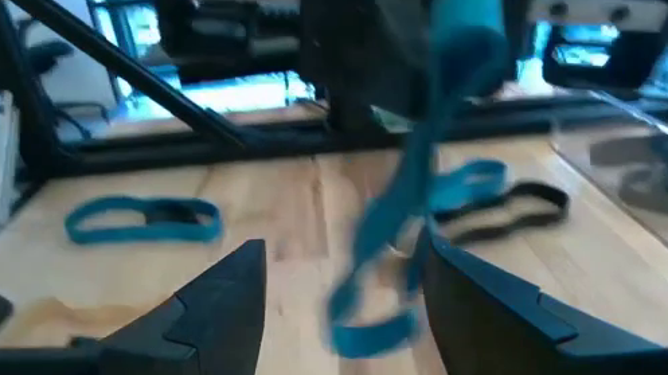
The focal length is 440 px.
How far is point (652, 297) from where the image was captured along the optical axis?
0.288m

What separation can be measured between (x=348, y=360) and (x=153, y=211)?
230mm

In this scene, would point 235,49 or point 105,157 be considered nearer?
point 235,49

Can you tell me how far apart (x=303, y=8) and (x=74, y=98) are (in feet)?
12.393

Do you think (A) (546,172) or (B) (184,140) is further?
(B) (184,140)

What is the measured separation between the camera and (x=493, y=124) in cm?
50.3

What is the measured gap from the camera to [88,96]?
3276mm

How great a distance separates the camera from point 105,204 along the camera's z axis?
0.416 meters

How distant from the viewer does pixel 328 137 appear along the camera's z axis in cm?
49.2

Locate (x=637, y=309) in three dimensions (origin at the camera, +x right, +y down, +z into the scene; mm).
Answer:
(187, 76, 280)

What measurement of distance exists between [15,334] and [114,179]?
23.2cm

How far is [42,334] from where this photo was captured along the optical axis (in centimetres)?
28.3

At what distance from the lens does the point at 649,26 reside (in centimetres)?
15.2

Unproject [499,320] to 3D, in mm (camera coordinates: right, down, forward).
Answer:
(26, 21, 71)

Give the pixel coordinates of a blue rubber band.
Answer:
(409, 195)

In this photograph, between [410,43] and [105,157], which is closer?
[410,43]

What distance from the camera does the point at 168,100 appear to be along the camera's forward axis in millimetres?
453

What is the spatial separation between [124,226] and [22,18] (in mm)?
250
